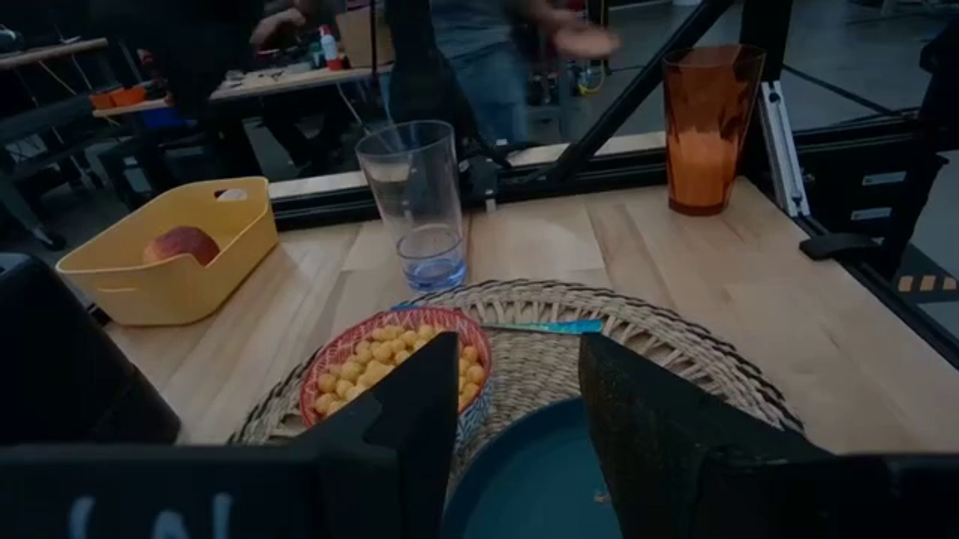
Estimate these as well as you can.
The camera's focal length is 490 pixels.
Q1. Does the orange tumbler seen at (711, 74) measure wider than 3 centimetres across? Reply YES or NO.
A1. YES

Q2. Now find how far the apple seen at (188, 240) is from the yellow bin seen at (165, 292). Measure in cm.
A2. roughly 6.9 centimetres

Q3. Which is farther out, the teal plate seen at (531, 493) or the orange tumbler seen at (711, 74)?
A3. The orange tumbler is further away.

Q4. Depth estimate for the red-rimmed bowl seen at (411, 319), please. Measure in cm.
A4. 34.3 centimetres, roughly.

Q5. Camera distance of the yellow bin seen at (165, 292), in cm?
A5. 45.0 centimetres, roughly.

